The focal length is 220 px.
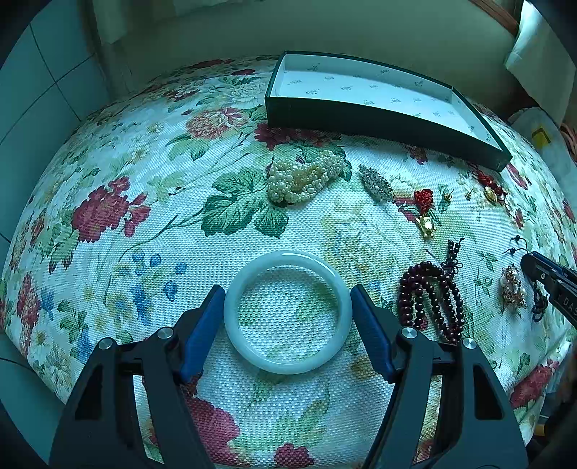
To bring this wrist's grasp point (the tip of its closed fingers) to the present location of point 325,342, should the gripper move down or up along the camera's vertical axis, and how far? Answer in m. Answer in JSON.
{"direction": "down", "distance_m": 0.027}

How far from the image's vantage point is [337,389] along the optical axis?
0.10 metres

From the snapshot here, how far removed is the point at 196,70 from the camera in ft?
1.25

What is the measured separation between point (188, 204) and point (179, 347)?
0.391 ft

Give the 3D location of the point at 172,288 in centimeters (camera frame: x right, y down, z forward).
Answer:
(-7.4, 3.6, 12.7)

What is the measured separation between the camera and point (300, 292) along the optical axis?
12.8cm

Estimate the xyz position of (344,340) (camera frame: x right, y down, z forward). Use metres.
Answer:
(0.031, 0.059, 0.110)

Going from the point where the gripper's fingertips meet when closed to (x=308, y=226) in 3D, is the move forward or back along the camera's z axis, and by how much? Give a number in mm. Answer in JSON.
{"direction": "forward", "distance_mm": 20}

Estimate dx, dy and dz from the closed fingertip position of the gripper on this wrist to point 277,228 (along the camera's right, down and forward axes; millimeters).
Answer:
(-7, -38, 19)

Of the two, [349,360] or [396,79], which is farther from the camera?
[396,79]

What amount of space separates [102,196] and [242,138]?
16.0 centimetres

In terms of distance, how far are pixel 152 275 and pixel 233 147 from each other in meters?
0.13

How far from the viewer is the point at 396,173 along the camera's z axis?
0.589 ft

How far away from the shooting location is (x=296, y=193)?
160 mm

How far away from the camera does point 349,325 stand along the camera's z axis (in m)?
0.11

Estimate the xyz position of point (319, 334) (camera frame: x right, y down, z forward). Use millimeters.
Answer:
(18, 57, 115)

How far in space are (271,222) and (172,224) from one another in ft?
0.25

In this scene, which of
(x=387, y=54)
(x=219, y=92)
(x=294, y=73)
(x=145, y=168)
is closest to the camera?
(x=145, y=168)

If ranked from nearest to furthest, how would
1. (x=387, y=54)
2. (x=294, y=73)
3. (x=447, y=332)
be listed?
1. (x=447, y=332)
2. (x=294, y=73)
3. (x=387, y=54)

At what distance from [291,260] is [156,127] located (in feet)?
0.79

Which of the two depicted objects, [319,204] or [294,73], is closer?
[319,204]

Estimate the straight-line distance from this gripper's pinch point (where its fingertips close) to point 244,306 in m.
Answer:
0.03

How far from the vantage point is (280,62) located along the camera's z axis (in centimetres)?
25.7

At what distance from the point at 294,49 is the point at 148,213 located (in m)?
0.55

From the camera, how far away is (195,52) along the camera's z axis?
40.3 cm

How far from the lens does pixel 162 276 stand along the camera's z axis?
130mm
